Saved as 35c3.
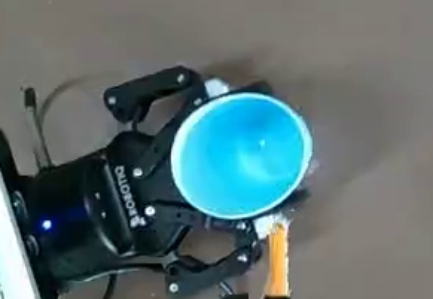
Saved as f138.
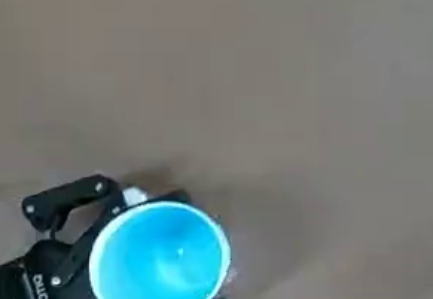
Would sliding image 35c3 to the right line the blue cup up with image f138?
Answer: no
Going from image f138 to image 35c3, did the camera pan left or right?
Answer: left
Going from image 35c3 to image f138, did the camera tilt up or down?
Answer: up
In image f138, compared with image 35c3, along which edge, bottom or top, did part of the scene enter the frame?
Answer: top
